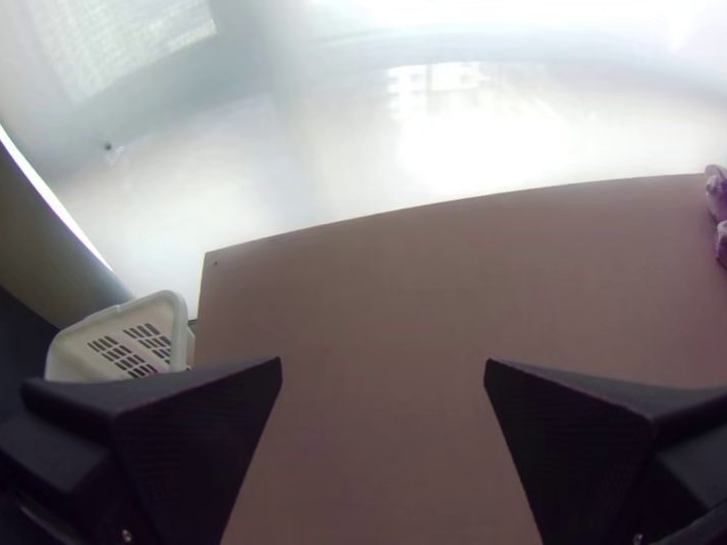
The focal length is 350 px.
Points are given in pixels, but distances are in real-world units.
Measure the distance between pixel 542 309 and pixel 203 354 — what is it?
0.434m

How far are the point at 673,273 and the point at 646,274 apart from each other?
2.44 inches

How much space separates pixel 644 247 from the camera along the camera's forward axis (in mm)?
404

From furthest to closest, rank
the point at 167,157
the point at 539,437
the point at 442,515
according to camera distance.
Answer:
1. the point at 167,157
2. the point at 442,515
3. the point at 539,437

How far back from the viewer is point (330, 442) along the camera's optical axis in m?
0.337

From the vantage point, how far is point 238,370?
3.23 inches

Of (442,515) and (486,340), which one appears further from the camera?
(486,340)

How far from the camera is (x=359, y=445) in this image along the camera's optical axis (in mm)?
332

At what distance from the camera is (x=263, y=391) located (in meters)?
0.094

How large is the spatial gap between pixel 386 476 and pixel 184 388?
1.032 feet

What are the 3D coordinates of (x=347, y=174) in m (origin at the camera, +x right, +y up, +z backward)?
(-0.029, 0.175, -0.604)

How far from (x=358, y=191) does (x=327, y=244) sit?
195 millimetres

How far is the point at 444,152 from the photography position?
58.5 cm

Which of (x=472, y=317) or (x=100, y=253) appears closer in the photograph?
(x=472, y=317)

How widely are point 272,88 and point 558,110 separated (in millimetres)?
498

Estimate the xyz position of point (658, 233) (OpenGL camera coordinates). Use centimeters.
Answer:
(47.8, 6.7, -41.4)

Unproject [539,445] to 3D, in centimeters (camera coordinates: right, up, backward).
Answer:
(4.3, -4.3, -7.0)

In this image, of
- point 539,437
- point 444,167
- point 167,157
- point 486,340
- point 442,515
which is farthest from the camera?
point 444,167

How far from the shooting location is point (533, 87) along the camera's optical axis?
0.484 meters

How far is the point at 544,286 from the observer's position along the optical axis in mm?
400

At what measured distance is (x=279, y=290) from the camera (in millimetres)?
453

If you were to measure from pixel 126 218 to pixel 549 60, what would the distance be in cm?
85.0

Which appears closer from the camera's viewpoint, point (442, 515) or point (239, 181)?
point (442, 515)
